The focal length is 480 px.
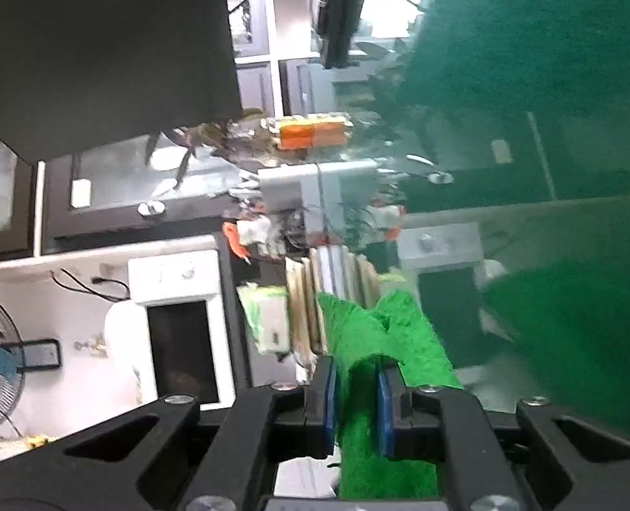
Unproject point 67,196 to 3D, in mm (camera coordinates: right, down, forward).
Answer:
(-777, -181, 1371)

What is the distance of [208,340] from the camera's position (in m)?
1.226

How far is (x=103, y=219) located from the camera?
135.2 centimetres

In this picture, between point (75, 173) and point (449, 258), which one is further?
point (75, 173)

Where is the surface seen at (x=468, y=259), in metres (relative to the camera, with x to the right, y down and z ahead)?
(0.064, 0.002, 0.198)

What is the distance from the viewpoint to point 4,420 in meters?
1.269

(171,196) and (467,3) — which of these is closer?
(467,3)

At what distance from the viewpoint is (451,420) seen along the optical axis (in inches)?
3.25

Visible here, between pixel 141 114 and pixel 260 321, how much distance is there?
1.274ft

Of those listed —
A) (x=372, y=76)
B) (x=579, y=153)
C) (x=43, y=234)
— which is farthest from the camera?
(x=43, y=234)

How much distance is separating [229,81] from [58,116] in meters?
0.223

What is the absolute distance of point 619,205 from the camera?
9.8 centimetres

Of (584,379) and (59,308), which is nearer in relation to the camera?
(584,379)

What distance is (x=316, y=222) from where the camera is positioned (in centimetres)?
75.1

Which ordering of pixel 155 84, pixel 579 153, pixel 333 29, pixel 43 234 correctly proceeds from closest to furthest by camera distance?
pixel 579 153 → pixel 333 29 → pixel 155 84 → pixel 43 234

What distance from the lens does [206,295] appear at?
4.026 feet

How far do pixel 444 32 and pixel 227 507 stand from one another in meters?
0.193

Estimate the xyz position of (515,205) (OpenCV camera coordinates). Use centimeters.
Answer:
(6.6, -1.7, 15.1)

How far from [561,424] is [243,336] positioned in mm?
1201

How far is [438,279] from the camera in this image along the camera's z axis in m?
0.239

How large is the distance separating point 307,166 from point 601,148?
68.3cm

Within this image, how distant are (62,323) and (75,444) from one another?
5.157 ft

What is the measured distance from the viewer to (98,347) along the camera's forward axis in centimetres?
141.8
